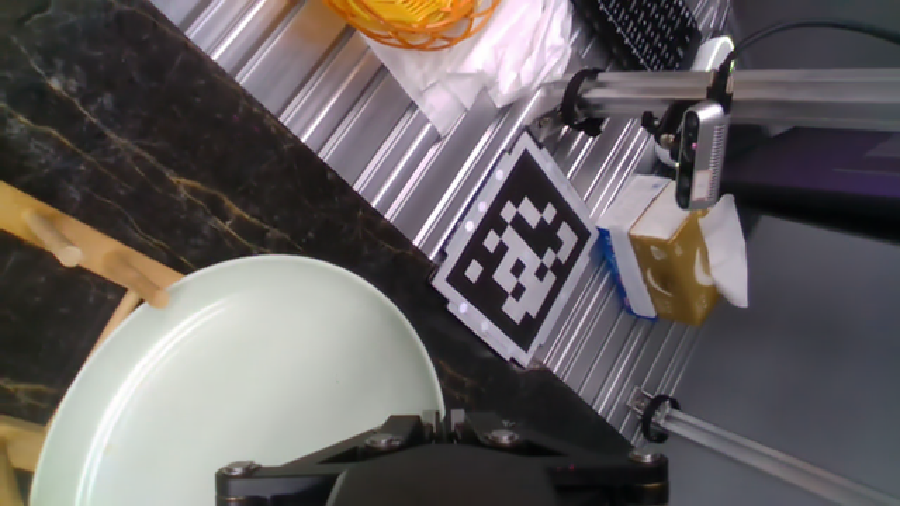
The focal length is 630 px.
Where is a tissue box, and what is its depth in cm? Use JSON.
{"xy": [667, 236], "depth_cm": 64.6}
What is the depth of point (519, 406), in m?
0.673
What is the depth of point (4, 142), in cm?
33.6
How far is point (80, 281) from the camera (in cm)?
37.3
